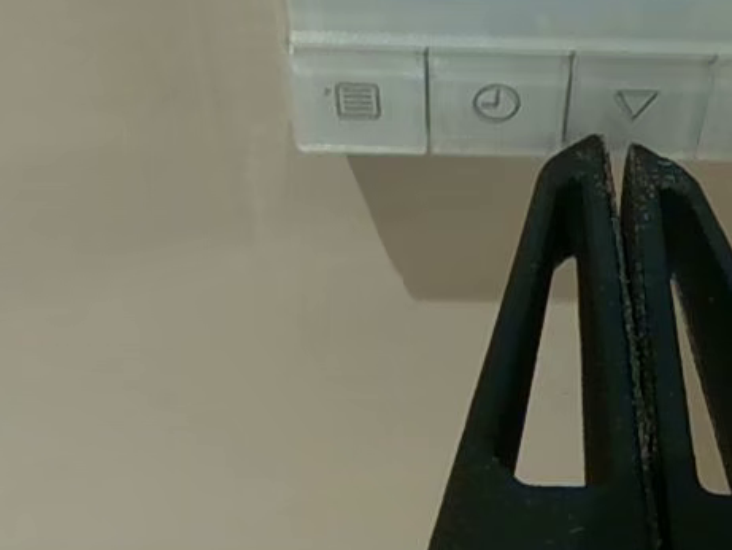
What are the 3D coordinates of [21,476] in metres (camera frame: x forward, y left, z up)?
(0.213, 0.065, -0.038)

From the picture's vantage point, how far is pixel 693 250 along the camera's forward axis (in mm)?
107

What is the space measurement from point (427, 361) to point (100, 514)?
0.08 meters

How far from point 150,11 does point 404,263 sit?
0.176 ft

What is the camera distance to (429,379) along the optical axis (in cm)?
18.3

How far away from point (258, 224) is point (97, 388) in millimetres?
52

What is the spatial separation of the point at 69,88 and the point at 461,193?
55 mm

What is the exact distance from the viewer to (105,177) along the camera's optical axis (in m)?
0.15

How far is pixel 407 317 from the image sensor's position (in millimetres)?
171

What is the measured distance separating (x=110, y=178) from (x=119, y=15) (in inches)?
1.12

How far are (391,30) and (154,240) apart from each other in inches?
2.55

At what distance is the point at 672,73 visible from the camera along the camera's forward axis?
0.372 ft

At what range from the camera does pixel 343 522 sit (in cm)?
21.8

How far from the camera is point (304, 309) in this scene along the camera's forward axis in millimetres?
172

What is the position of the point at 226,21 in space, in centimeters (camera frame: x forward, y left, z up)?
(13.4, 1.7, 3.2)

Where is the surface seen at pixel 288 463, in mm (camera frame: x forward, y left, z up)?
(204, 14, -36)

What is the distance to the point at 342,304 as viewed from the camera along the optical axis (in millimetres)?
171

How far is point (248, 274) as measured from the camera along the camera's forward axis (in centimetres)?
16.8
